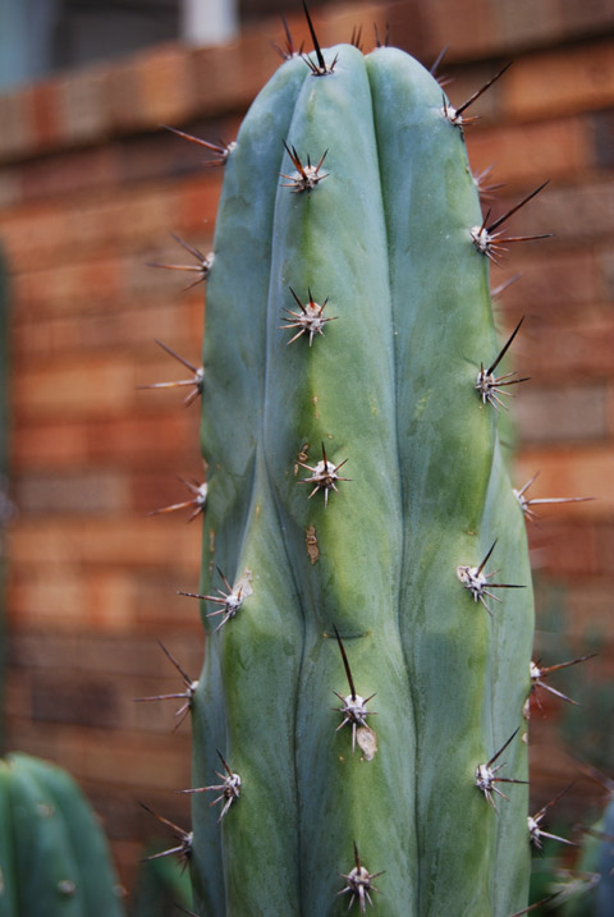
width of the cactus at pixel [360, 516]:
10 centimetres
